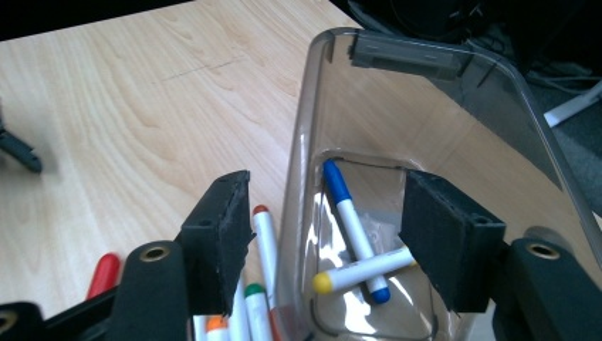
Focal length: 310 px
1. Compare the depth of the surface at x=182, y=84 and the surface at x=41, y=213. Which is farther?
The surface at x=182, y=84.
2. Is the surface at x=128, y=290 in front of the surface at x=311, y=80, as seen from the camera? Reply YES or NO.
YES.
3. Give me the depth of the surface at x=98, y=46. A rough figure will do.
15 inches.
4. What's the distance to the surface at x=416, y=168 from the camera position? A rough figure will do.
13 inches.
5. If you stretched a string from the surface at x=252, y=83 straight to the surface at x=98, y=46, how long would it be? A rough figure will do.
8 inches.
